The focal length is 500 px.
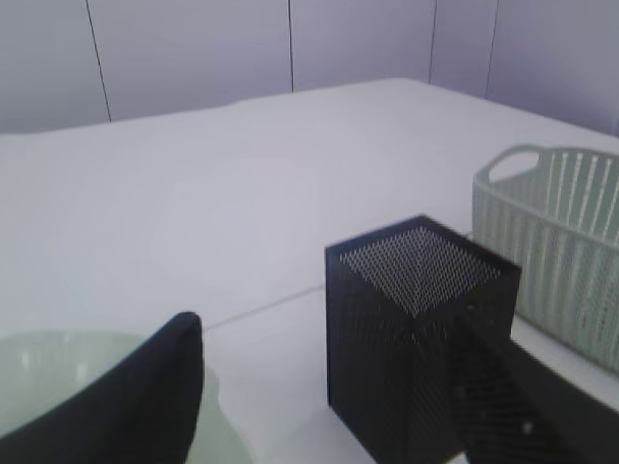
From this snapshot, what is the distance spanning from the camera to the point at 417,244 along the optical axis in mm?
303

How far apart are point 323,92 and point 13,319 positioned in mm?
780

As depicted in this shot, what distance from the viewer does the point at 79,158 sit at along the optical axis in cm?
71.2

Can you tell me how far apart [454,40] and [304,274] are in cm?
91.8

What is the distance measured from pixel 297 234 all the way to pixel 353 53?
755 millimetres

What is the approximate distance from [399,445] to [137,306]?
24.2 cm

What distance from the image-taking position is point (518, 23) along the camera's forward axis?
0.975 metres

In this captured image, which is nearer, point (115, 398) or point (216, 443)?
point (115, 398)

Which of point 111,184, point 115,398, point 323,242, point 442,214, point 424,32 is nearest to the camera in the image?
point 115,398

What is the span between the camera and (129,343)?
0.965 ft

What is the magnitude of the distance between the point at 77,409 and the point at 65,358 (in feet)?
0.804

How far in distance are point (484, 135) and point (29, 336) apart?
665mm

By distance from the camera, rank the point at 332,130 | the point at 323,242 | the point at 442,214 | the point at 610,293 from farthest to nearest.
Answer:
the point at 332,130 → the point at 442,214 → the point at 323,242 → the point at 610,293

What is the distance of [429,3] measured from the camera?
115.7cm

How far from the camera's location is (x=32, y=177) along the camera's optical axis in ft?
2.134

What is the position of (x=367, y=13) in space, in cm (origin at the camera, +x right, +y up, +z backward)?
(12.8, 48.5, -110.0)

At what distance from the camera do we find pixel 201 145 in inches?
29.70

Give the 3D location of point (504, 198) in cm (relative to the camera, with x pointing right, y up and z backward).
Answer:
(13.8, 2.3, -35.3)

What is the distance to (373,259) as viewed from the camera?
0.287m

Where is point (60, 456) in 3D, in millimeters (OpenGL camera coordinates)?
(-32, -29, -66)

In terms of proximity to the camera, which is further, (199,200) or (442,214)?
(199,200)

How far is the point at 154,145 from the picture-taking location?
2.473ft

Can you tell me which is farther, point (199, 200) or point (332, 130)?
point (332, 130)
